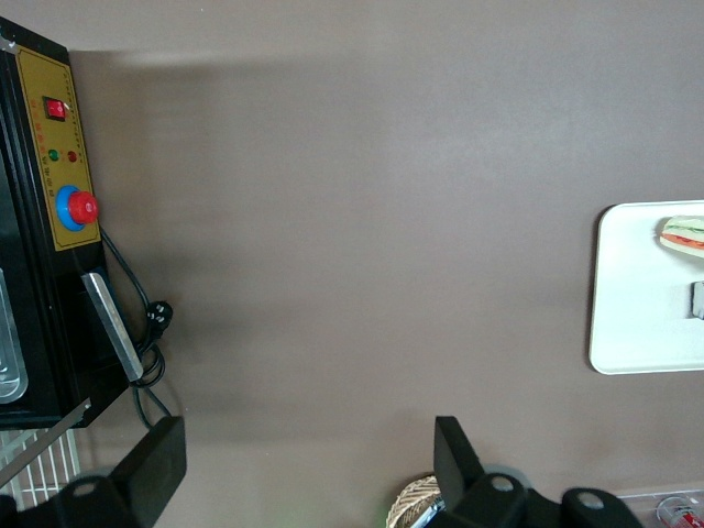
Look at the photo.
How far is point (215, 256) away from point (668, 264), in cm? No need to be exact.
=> 64
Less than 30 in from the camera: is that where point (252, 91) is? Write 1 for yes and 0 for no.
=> 1
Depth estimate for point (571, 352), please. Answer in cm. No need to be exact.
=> 63
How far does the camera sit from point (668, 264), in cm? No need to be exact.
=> 60
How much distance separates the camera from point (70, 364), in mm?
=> 480
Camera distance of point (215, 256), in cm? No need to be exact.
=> 59
